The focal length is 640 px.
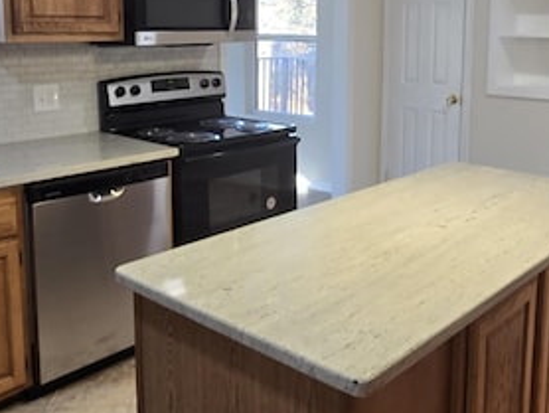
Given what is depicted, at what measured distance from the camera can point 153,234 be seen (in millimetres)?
2884

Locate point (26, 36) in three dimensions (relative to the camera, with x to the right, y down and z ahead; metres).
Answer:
(-1.02, -0.71, 2.64)

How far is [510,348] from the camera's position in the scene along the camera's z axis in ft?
5.13

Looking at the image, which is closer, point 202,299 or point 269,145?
point 202,299

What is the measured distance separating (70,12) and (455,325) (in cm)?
220

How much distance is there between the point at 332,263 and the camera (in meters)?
1.56

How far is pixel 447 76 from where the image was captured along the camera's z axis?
448 centimetres

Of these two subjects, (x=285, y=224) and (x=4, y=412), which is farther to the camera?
(x=4, y=412)

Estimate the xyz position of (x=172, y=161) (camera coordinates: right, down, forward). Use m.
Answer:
(-0.45, -0.21, 2.89)

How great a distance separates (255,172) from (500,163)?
6.56 ft

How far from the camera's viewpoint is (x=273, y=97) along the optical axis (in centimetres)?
594

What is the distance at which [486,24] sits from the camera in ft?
13.7

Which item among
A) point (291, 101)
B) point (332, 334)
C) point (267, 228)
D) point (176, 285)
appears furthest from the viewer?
point (291, 101)

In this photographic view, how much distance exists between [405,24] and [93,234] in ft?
9.80

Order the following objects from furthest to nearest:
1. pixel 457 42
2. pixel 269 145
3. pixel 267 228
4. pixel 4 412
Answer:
pixel 457 42, pixel 269 145, pixel 4 412, pixel 267 228

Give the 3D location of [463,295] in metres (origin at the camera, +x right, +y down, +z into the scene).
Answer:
(0.40, 0.18, 1.36)

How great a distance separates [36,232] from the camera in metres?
2.51

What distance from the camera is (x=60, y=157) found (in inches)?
106

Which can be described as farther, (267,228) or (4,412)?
(4,412)

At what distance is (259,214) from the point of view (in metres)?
3.32

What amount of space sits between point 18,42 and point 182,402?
5.95 feet

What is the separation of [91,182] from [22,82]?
2.47ft

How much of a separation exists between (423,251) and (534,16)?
3202 millimetres
